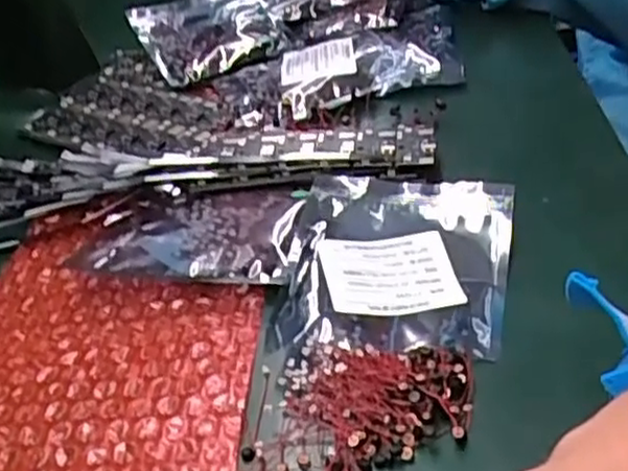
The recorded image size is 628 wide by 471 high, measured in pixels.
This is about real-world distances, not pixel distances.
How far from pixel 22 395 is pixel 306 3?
37.2 cm

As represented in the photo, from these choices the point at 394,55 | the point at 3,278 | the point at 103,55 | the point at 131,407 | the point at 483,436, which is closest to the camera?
the point at 483,436

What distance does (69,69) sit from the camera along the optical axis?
559 mm

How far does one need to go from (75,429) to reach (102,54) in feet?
1.238

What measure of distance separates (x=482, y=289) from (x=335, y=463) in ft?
0.345

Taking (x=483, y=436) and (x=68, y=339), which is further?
(x=68, y=339)

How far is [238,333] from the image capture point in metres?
0.335

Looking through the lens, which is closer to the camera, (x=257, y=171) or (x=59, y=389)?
(x=59, y=389)

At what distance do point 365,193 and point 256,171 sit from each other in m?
0.068

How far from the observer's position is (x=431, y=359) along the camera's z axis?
29.2cm

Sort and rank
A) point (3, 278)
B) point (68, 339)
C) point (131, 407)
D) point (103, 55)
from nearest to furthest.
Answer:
point (131, 407)
point (68, 339)
point (3, 278)
point (103, 55)

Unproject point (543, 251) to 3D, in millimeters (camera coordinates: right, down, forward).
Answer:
(107, 7, 344)

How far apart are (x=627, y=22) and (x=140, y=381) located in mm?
419

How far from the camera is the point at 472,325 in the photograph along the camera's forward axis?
0.314 m

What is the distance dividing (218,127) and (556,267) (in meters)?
0.235

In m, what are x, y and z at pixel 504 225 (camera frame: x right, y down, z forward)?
(0.090, -0.005, 0.350)

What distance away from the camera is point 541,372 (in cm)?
29.4

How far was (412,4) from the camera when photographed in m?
0.572

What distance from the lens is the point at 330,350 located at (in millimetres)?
301

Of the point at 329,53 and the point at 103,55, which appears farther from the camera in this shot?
the point at 103,55

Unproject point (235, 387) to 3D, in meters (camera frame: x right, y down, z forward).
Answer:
(-0.031, 0.062, 0.307)

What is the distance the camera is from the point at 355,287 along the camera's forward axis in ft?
1.071

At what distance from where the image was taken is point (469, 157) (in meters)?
0.410
